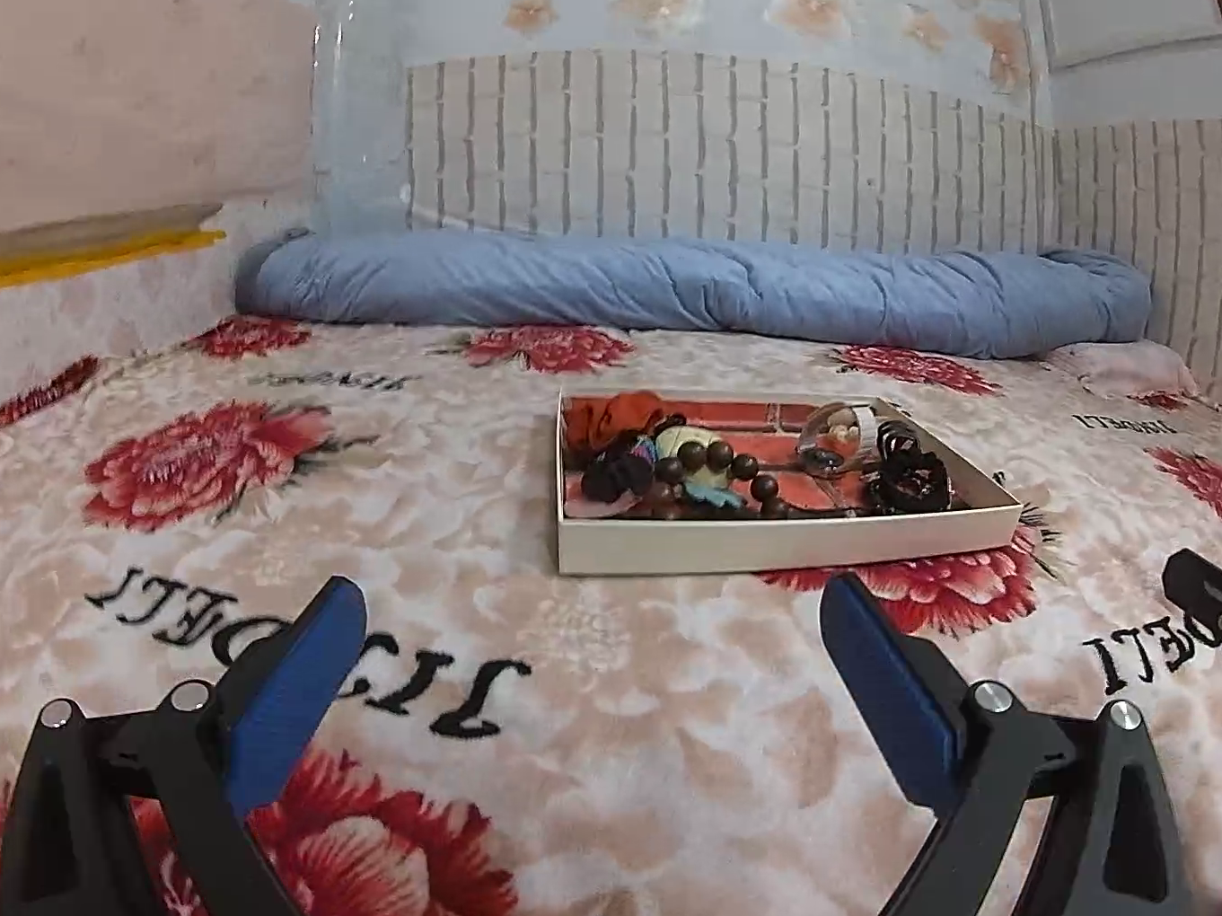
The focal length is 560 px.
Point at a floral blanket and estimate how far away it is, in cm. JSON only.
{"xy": [577, 799], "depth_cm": 17.0}
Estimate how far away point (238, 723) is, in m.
0.06
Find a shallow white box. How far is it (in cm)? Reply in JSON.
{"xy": [592, 544], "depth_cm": 29.3}
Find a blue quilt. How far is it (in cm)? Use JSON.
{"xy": [961, 305], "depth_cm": 85.2}
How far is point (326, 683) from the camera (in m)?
0.09
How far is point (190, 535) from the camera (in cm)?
30.5
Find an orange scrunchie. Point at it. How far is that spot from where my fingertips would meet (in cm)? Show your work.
Where the fingertips would meet: at (588, 571), depth ≈ 13.1 cm
Orange scrunchie: at (592, 423), depth ≈ 39.9 cm
Forward = object depth - fingertip depth = 39.9 - 13.1 = 26.8 cm
Right of the fingertips ≈ 0.2 cm
Down from the fingertips ≈ -3.7 cm
Distance = sqrt(forward^2 + right^2 + down^2) = sqrt(26.8^2 + 0.2^2 + (-3.7)^2) = 27.1 cm
